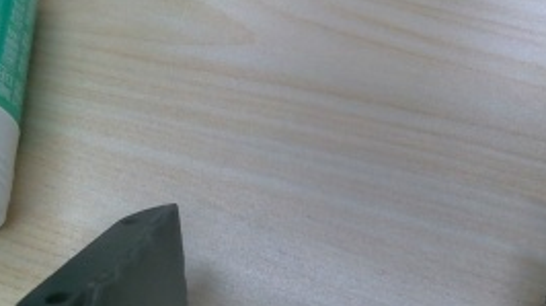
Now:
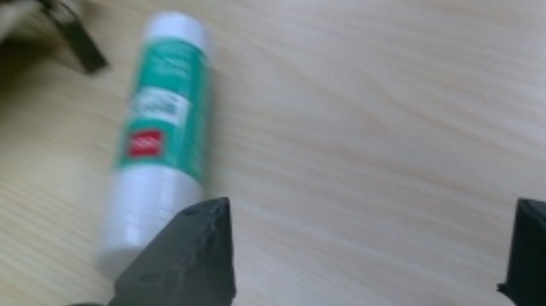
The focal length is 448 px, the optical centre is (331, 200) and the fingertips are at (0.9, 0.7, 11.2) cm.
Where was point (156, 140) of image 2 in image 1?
out of view
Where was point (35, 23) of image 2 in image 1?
out of view
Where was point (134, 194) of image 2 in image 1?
out of view
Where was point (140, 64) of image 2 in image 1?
out of view
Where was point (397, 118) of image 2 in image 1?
[269, 24]
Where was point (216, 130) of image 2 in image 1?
[45, 53]
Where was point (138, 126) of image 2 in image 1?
out of view
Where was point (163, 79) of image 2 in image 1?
out of view
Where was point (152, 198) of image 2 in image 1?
out of view
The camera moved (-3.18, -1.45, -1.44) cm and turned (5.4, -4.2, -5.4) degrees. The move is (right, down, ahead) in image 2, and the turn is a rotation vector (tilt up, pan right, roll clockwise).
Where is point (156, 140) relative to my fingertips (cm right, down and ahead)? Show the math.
Match in image 1: out of view, so can't triangulate
Estimated depth ~ 13.0 cm
Right of the camera = (x - centre x) * depth / focal length = (156 - 331) * 13.0 / 448 = -5.1 cm
Down from the camera = (y - centre y) * depth / focal length = (140 - 200) * 13.0 / 448 = -1.7 cm
From the fingertips = (right, down, depth) - fingertips = (-5.1, -1.7, 13.0) - (0.9, 0.7, 11.2) = (-6.0, -2.4, 1.8) cm
Would the fingertips close on that exact spot? no
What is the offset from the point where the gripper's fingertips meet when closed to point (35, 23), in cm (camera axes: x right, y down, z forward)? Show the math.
Match in image 1: out of view, so can't triangulate
Estimated depth ~ 17.3 cm
Right of the camera ~ -11.6 cm
Down from the camera ~ -6.9 cm
From the fingertips = (right, down, depth) - fingertips = (-11.6, -6.9, 17.3) - (0.9, 0.7, 11.2) = (-12.5, -7.6, 6.1) cm
Would the fingertips close on that exact spot? no
